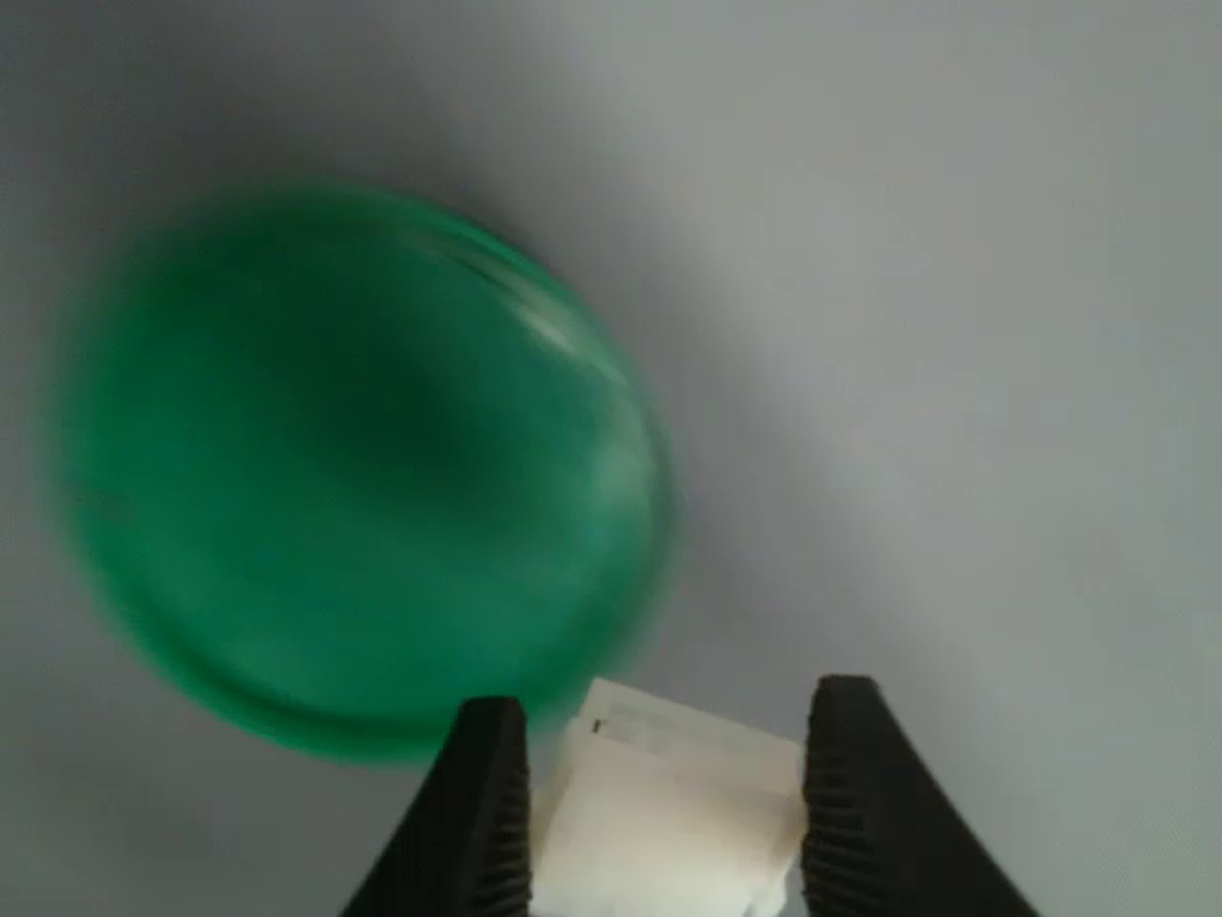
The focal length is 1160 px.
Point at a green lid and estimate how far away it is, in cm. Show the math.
Position in the image: (363, 472)
Endpoints: (91, 567), (624, 362)
Apparent size = √((624 − 91)² + (567 − 362)²) = 571 px
Real size ≈ 8.6 cm
Distance from the camera = focal length × real size ÷ apparent size = 1160 × 8.6 ÷ 571 = 17.5 cm
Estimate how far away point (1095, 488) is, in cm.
18.0
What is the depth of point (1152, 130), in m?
0.161
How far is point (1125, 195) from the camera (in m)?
0.164
